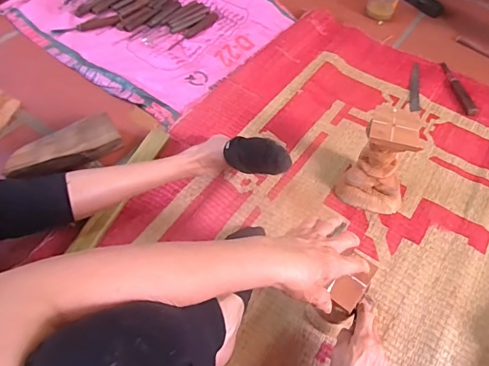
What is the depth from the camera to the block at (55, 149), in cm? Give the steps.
Edges: (6, 176), (115, 126)
Real size parallel to the image plane ≈ 22.4 cm
Size in pixels = √((115 − 6)² + (176 − 126)²) = 120 px
Focal length ≈ 420 px
Distance from the camera = focal length × real size ÷ size in pixels = 420 × 22.4 ÷ 120 = 78.4 cm
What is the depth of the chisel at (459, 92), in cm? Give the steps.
Edges: (441, 62), (475, 116)
Real size parallel to the image plane ≈ 14.6 cm
Size in pixels = √((475 − 441)² + (116 − 62)²) = 64 px
Distance from the camera = focal length × real size ÷ size in pixels = 420 × 14.6 ÷ 64 = 95.8 cm
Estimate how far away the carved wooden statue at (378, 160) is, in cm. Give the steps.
Edges: (403, 108), (364, 210)
Real size parallel to the image plane ≈ 19.3 cm
Size in pixels = √((403 − 364)² + (210 − 108)²) = 109 px
Distance from the camera = focal length × real size ÷ size in pixels = 420 × 19.3 ÷ 109 = 74.4 cm
